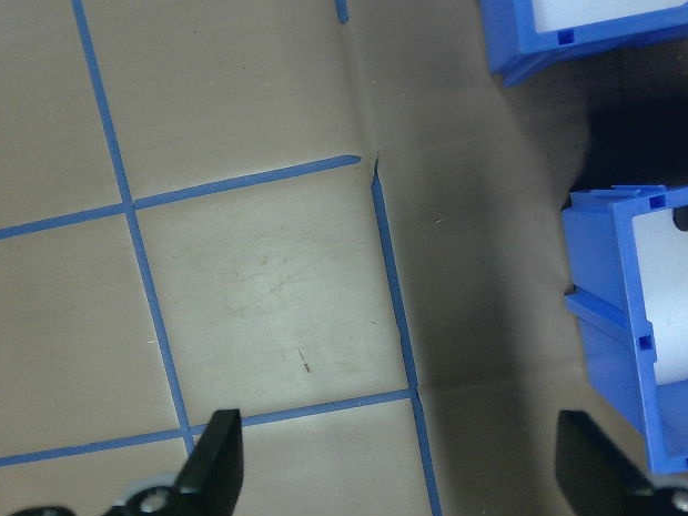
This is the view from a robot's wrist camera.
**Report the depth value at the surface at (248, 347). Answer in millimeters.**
523 mm.

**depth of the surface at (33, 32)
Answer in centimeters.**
49 cm.

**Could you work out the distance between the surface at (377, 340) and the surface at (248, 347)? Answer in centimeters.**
13 cm.

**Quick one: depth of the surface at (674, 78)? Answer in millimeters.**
460 mm.

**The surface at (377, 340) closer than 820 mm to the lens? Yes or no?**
Yes.

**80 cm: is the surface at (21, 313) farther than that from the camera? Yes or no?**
No.

